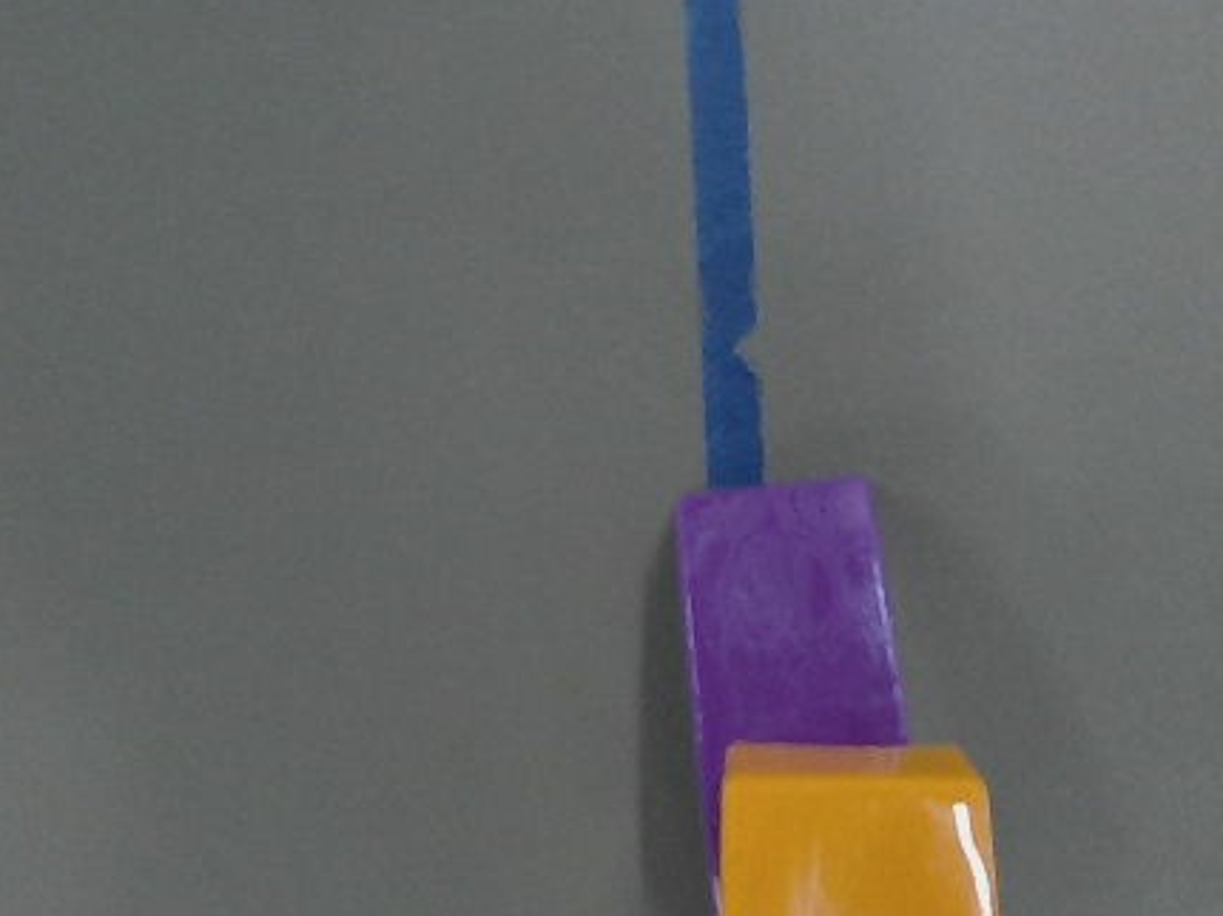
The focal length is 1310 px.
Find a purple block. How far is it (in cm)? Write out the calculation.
Location: (789, 624)
Opposite edges: (691, 686), (897, 667)
Span in the image = sqrt((897 - 691)**2 + (686 - 667)**2) = 207 px
True span ~ 3.1 cm
Depth = focal length * true span / span in the image = 1310 * 3.1 / 207 = 19.6 cm
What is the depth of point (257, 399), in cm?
22.4
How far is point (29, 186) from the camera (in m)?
0.226
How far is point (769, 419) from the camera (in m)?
0.224
